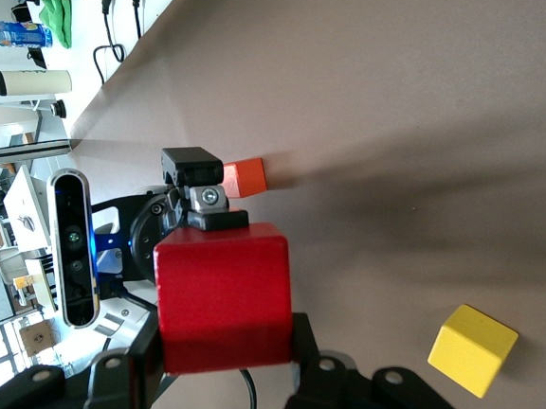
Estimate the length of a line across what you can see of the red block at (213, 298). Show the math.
Physical span ≈ 4.9 cm
Edge pixels: (158, 302), (289, 293)
Span in the image = √((289 − 158)² + (302 − 293)²) = 131 px
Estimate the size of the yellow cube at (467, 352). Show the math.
Physical span ≈ 6.5 cm
Edge pixels: (452, 379), (489, 316)
Span in the image = √((489 − 452)² + (379 − 316)²) = 73 px
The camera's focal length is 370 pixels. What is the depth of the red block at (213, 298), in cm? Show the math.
Depth = focal length × physical span / span in the image = 370 × 4.9 / 131 = 13.8 cm
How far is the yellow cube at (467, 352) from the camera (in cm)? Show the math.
Depth = focal length × physical span / span in the image = 370 × 6.5 / 73 = 32.9 cm
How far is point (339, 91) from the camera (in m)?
0.40
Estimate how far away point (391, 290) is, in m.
0.41
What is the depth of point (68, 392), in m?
0.11
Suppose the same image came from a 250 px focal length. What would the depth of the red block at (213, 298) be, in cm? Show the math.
Depth = focal length × physical span / span in the image = 250 × 4.9 / 131 = 9.4 cm
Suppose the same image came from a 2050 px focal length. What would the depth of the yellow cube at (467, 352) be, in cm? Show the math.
Depth = focal length × physical span / span in the image = 2050 × 6.5 / 73 = 182.5 cm
